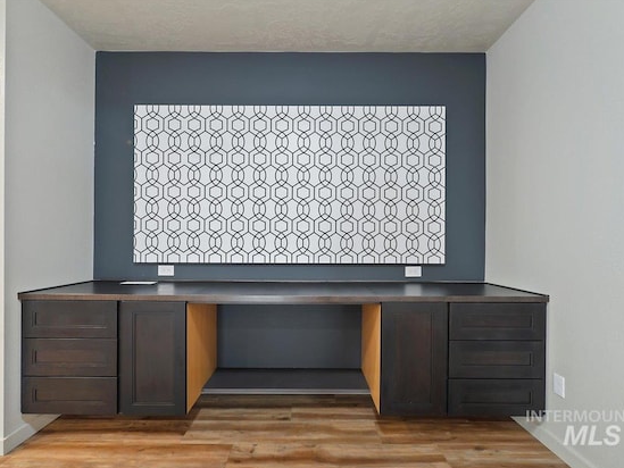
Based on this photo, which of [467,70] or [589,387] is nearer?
[589,387]

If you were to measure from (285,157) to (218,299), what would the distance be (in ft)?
4.43

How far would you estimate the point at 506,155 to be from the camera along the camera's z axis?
325 centimetres

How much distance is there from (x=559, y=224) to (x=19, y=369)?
3.12 meters

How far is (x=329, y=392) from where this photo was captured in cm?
339

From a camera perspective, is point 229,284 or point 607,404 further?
point 229,284

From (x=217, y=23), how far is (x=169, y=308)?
73.6 inches

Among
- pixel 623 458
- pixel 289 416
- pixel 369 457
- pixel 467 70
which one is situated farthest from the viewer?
pixel 467 70

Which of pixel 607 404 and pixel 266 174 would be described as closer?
pixel 607 404

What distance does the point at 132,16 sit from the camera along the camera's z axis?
2.97m

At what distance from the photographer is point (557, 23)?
2.59 metres

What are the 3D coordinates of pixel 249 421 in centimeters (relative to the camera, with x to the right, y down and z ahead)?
(-40, 121, 297)

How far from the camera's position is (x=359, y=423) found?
9.75 feet

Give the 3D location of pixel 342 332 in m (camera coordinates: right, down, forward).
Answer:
(0.24, 0.76, 3.61)

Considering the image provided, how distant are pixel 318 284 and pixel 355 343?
599 millimetres

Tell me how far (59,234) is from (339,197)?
1965mm

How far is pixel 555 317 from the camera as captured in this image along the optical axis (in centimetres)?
261

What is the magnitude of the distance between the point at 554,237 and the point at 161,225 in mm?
2645

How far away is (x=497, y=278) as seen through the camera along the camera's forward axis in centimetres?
338

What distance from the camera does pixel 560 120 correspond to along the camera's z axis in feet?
8.44

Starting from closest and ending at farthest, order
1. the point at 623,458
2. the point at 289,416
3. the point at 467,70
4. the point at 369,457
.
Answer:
the point at 623,458 < the point at 369,457 < the point at 289,416 < the point at 467,70

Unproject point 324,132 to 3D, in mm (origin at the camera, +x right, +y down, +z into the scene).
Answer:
(94, -774, 3553)

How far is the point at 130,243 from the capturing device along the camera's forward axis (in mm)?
3541
